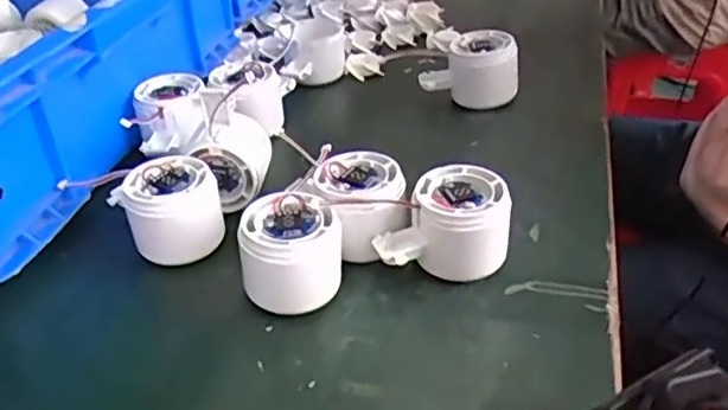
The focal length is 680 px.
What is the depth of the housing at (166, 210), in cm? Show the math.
Edge pixels: (142, 162), (202, 259)
Physical size ≈ 7.4 cm
Apparent size = √((202 - 142)² + (259 - 162)²) = 114 px
Distance = focal length · physical size / apparent size = 680 · 7.4 / 114 = 44.1 cm
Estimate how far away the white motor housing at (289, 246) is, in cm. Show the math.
Edge pixels: (290, 191), (290, 315)
Physical size ≈ 7.3 cm
Apparent size = 315 - 191 = 124 px
Distance = focal length · physical size / apparent size = 680 · 7.3 / 124 = 40.0 cm
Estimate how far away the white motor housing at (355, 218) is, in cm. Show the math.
Edge pixels: (361, 150), (361, 263)
Physical size ≈ 7.2 cm
Apparent size = 263 - 150 = 113 px
Distance = focal length · physical size / apparent size = 680 · 7.2 / 113 = 43.3 cm
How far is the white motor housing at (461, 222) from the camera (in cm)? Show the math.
Edge pixels: (461, 163), (461, 282)
Physical size ≈ 7.3 cm
Apparent size = 282 - 163 = 119 px
Distance = focal length · physical size / apparent size = 680 · 7.3 / 119 = 41.7 cm
